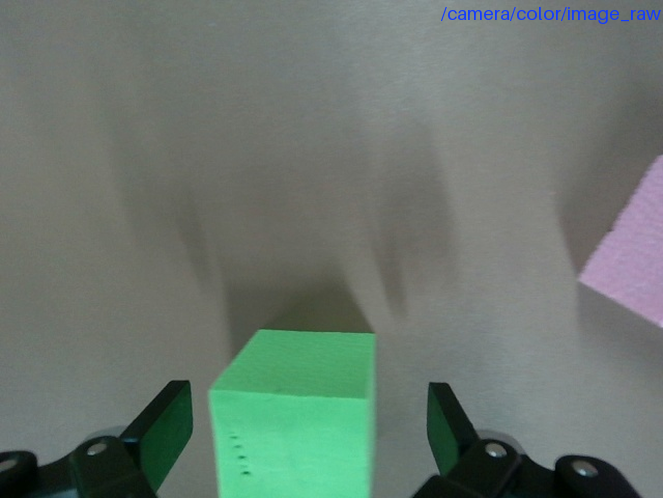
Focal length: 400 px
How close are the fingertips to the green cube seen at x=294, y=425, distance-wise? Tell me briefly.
Around 1.7 cm, I'd say.
